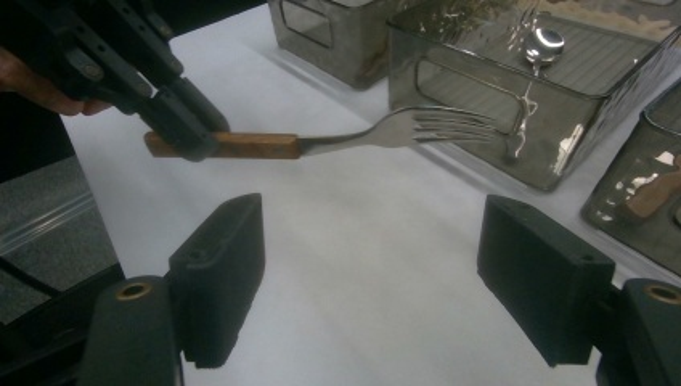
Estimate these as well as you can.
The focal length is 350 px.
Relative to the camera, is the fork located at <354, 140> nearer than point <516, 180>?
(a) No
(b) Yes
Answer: (b)
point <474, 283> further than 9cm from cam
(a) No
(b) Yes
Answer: (b)
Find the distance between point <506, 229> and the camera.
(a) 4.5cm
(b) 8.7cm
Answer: (b)
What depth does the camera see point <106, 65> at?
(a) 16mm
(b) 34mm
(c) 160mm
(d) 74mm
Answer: (c)
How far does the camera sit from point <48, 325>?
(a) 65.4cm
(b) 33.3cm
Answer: (b)
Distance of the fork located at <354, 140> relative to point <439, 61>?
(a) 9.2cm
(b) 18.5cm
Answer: (a)
